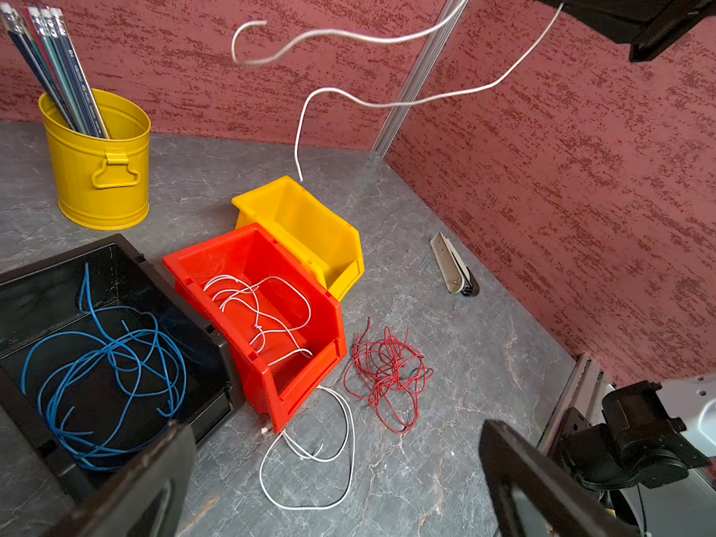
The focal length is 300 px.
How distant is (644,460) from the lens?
365mm

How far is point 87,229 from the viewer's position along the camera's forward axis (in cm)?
33.2

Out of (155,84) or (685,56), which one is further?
(685,56)

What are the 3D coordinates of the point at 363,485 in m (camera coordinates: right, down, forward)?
(0.005, 0.206, 0.308)

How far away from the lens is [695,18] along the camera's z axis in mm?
192

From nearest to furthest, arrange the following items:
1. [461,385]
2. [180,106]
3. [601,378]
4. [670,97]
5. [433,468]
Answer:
[433,468], [461,385], [180,106], [670,97], [601,378]

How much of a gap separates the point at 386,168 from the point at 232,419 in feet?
2.45

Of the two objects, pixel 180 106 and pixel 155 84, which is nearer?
pixel 155 84

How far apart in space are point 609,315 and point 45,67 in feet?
3.14

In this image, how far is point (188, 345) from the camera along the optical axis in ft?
0.86

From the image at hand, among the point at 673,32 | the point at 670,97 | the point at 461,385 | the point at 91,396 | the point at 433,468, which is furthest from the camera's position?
the point at 670,97

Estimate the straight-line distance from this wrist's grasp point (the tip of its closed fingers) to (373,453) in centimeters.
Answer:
27.8

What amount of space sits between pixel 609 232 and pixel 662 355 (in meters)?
0.24

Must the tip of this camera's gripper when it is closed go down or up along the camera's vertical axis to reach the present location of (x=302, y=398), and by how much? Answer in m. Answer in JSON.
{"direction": "down", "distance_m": 0.071}

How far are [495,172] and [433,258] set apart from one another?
0.921ft

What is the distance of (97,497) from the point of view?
0.06 m

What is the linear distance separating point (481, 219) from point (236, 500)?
76.5 cm

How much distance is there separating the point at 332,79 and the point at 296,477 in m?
0.72

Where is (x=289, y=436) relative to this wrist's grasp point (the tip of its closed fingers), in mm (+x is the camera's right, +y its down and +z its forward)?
(-63, 109, 207)

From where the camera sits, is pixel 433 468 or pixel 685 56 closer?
pixel 433 468

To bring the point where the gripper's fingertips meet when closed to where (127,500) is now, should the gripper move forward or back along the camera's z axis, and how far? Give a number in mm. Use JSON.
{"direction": "back", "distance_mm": 31}

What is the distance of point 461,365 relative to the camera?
1.624 ft

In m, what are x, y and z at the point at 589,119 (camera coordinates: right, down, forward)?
(0.460, -0.279, 0.635)

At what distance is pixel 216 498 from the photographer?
0.24m

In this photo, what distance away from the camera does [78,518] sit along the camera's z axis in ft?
0.19

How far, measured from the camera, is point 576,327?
0.72 m

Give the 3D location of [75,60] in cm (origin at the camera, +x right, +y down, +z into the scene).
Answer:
(-27.3, -18.8, 27.0)
